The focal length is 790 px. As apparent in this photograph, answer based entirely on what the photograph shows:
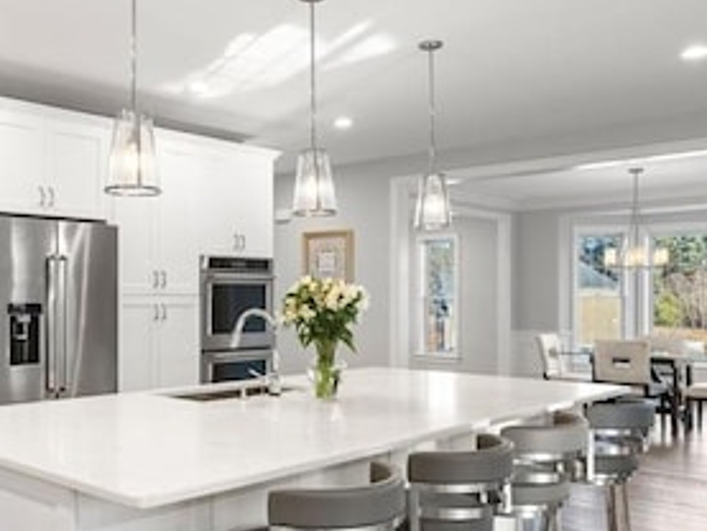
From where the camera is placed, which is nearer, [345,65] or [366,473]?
[366,473]

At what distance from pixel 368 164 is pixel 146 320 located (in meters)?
3.21

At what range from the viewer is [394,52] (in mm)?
4250

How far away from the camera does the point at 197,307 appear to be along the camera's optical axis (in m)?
5.37

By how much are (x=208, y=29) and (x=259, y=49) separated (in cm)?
40

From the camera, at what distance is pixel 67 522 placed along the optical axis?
6.24 ft

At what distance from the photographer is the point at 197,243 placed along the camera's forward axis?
5396 mm

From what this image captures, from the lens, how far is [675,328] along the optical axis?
11.0 metres

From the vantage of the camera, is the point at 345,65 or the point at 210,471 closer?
the point at 210,471

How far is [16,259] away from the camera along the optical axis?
421cm

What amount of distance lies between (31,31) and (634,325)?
922cm

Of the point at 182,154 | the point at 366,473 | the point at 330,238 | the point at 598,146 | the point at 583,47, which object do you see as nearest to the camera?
the point at 366,473

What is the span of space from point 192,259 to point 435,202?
6.60 feet

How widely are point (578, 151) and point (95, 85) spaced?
3.69 m

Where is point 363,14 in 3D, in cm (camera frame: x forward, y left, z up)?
(368, -3, 114)

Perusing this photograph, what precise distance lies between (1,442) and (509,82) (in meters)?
3.73

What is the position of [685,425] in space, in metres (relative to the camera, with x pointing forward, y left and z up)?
(8.17, -3.16, -1.56)

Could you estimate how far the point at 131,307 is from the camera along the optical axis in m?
4.92

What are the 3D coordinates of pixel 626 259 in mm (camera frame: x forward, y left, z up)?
(9982, -3172, 59)

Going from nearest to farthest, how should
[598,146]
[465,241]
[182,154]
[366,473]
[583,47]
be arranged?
[366,473] → [583,47] → [182,154] → [598,146] → [465,241]

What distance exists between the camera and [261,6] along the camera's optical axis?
353 cm

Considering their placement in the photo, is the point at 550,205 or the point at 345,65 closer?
the point at 345,65

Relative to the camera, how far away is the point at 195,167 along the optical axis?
537 cm
